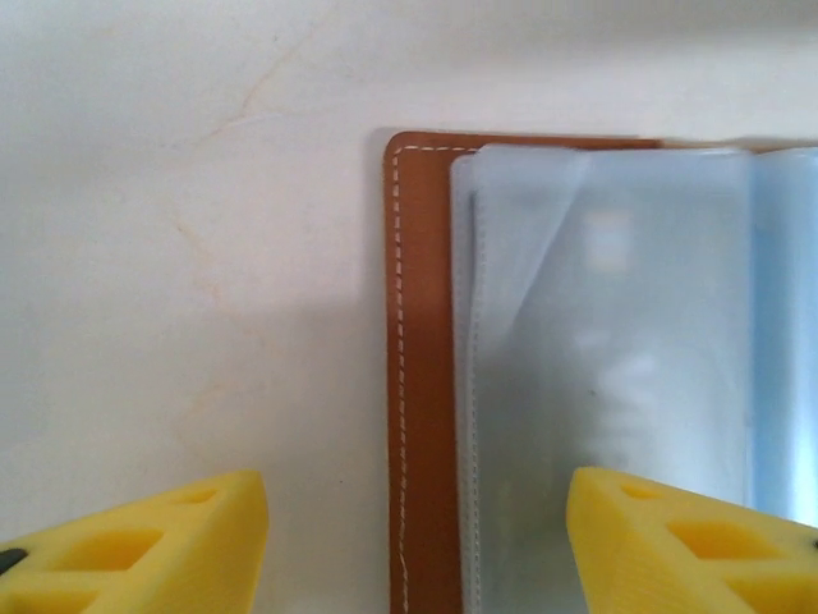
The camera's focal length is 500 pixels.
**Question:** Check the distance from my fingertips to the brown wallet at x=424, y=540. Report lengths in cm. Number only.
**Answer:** 1.7

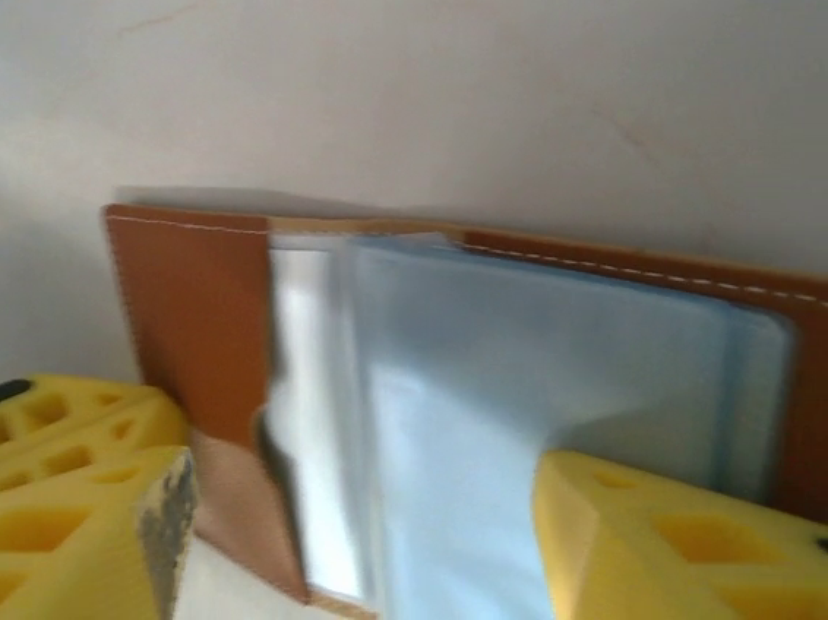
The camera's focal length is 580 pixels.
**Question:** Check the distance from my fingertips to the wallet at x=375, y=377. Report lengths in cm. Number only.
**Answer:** 2.4

